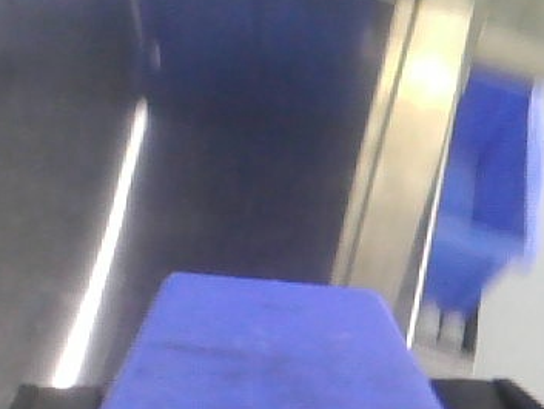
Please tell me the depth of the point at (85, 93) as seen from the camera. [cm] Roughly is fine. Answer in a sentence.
The depth is 46 centimeters.
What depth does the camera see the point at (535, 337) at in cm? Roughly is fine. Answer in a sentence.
It's 134 centimeters away.
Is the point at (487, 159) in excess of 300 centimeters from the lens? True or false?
false
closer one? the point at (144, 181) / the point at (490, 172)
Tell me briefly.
Should be the point at (144, 181).
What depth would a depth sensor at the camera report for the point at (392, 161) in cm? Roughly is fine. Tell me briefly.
About 44 centimeters from the camera.
